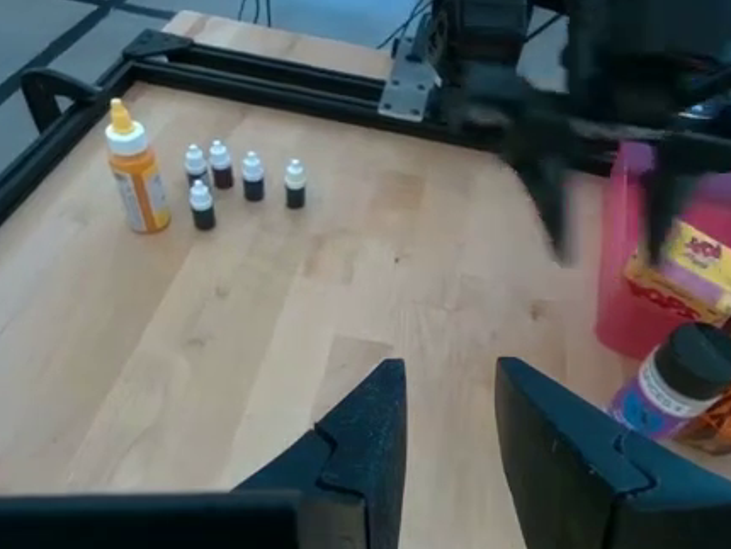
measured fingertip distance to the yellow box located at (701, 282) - 325 mm
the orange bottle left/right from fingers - left 215 mm
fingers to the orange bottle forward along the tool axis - 330 mm
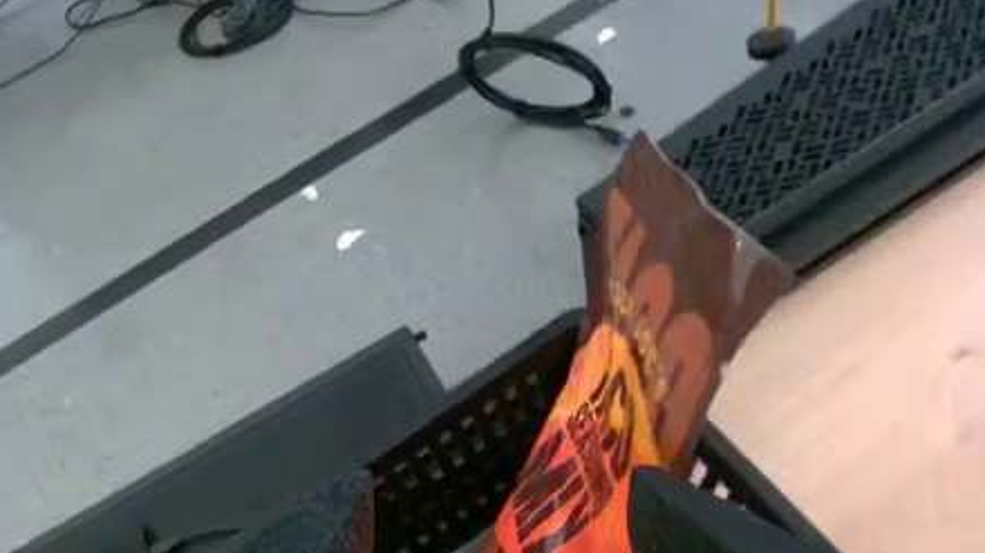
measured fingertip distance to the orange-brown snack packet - 52 mm
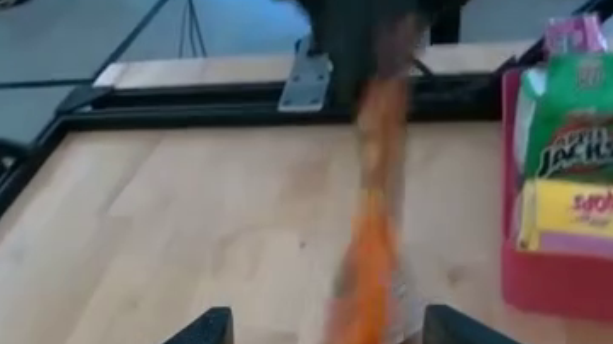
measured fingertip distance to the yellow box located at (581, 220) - 265 mm
